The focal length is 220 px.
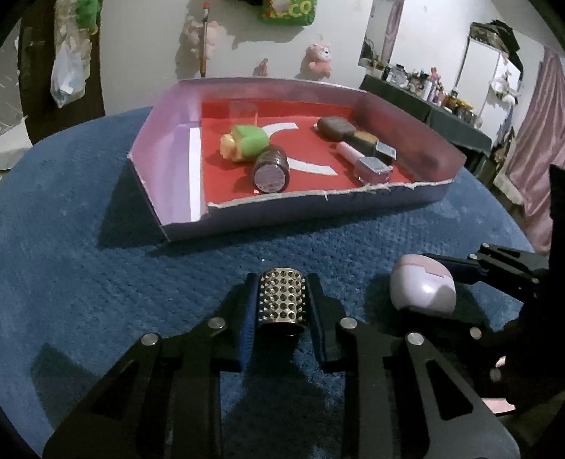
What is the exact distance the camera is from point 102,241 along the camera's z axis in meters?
0.127

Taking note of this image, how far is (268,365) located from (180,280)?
7.1cm

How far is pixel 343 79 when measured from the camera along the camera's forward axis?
130.9 cm

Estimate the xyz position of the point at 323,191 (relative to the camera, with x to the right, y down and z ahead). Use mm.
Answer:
(25, -23, 134)

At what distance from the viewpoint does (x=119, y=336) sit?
9.0cm

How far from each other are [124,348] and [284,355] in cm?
8.9

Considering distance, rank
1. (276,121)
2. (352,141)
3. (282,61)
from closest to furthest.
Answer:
(352,141)
(276,121)
(282,61)

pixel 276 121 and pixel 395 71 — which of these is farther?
pixel 395 71

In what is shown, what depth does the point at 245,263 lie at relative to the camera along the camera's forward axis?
139 mm

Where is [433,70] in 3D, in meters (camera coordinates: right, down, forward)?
(1.410, -1.460, 1.293)

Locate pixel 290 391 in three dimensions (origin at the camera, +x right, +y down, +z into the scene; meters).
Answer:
(0.004, 0.081, 0.090)

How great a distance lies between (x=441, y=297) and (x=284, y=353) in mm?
98

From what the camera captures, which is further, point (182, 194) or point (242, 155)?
point (242, 155)

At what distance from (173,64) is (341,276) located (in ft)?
4.773

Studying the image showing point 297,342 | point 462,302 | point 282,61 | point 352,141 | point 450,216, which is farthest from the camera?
point 282,61

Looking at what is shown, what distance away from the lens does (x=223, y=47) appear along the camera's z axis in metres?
0.954

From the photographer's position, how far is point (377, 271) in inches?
5.87

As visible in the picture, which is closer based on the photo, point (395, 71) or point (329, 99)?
point (329, 99)

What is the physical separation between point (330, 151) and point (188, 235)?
20.7 cm

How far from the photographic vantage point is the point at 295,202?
0.133 meters

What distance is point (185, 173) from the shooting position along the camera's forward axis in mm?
192

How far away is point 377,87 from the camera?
1229mm

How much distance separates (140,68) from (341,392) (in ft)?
5.148
